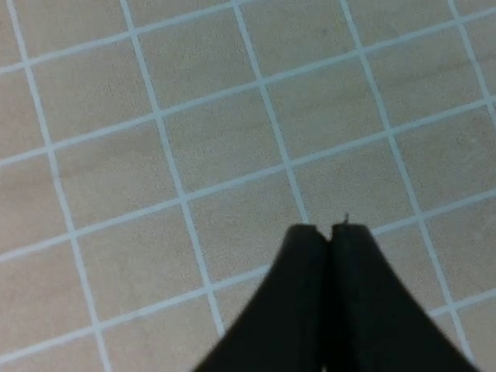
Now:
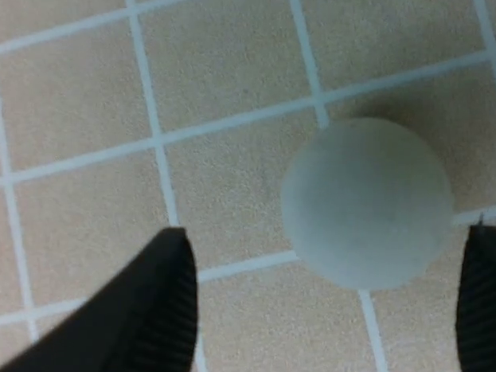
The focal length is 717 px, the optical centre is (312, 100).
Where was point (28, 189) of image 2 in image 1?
out of view
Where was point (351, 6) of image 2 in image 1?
out of view
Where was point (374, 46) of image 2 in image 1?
out of view
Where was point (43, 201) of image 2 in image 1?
out of view
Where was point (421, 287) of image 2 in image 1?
out of view
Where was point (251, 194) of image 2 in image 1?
out of view
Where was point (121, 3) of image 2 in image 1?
out of view
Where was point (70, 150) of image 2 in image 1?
out of view
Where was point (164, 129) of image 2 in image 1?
out of view
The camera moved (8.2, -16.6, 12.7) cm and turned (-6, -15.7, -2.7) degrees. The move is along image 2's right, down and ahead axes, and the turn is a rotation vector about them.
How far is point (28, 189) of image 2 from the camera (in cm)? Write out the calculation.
In image 1: out of view, so can't triangulate
Estimated depth ≈ 20.9 cm
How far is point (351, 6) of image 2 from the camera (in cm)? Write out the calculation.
In image 1: out of view, so can't triangulate
Estimated depth ≈ 19.5 cm
